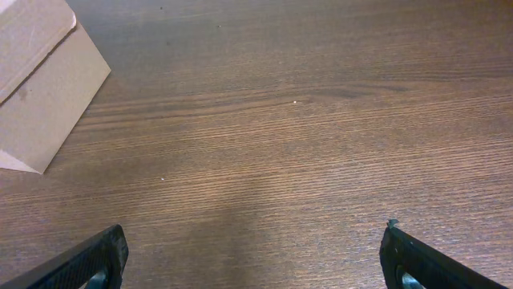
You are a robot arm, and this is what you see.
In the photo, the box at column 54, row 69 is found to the left of the gripper.
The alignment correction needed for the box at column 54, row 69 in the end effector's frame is 18 centimeters to the left and 4 centimeters up.
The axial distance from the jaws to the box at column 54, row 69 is 16 centimeters.
